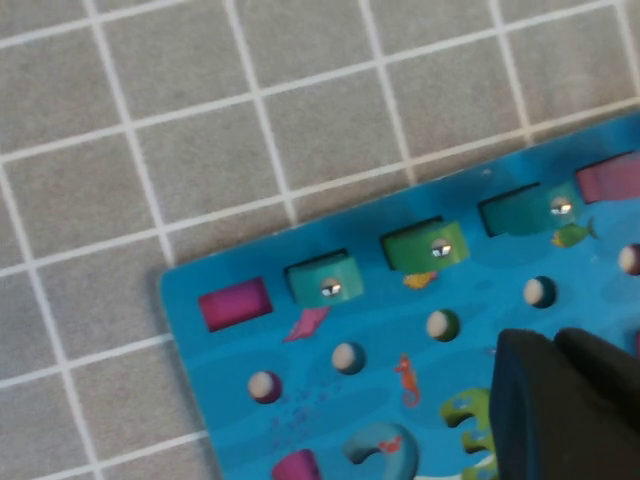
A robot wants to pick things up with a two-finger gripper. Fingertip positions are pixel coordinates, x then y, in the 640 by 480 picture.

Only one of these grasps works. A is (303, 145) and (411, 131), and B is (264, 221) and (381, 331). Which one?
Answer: B

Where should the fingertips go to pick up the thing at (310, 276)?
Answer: [[309, 231], [335, 326]]

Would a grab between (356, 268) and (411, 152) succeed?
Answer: No

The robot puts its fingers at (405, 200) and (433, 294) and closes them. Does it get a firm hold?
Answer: Yes

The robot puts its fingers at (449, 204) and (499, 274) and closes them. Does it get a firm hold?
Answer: No

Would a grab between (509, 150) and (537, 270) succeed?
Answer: Yes

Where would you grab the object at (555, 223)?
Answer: [[507, 163], [541, 256]]

